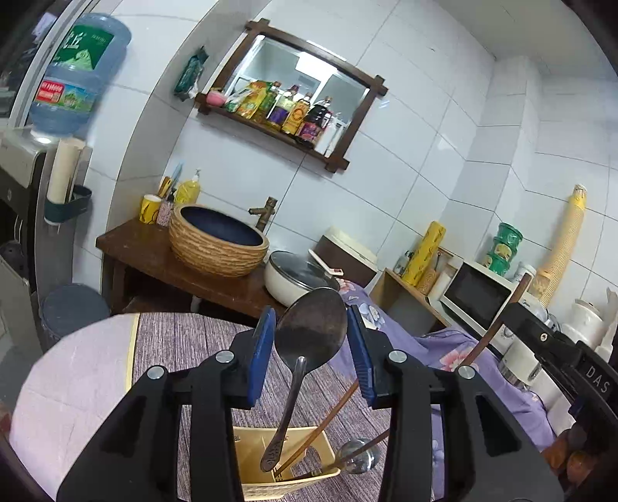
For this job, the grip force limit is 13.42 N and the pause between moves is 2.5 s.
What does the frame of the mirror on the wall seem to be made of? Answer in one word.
Wood

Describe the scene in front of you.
Your gripper is above a table with a striped grey cloth, near a pale yellow container holding utensils. Behind it, a wooden counter carries a round basin and a white lidded pot, with a wood-framed mirror on the tiled wall above. A water dispenser stands on the left, and a microwave and other kitchen items are on the right.

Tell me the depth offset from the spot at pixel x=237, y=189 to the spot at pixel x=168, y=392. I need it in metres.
-0.977 m.

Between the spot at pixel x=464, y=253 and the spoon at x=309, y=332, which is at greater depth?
The spot at pixel x=464, y=253.

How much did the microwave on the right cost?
I can't tell what the microwave cost from a photo.

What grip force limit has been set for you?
The grip force limit is 13.42 N.

